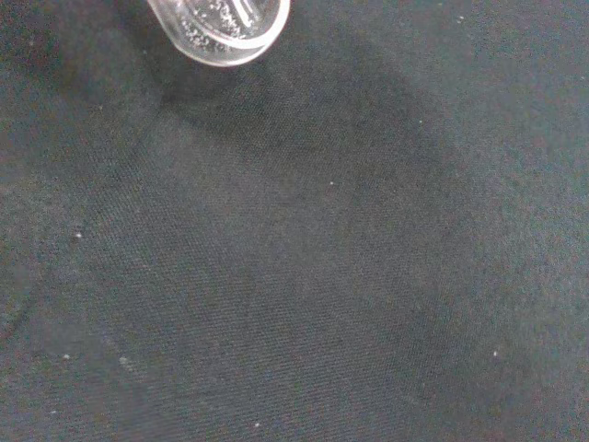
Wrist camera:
Of the point at (x=307, y=164) and the point at (x=187, y=427), is the latter farther from the camera? Yes or no?
No
How far from the camera would you say the point at (x=470, y=391) is?
Approx. 15.6 centimeters
what is distance of the point at (x=193, y=355) to the camera
Approx. 13.1 centimeters
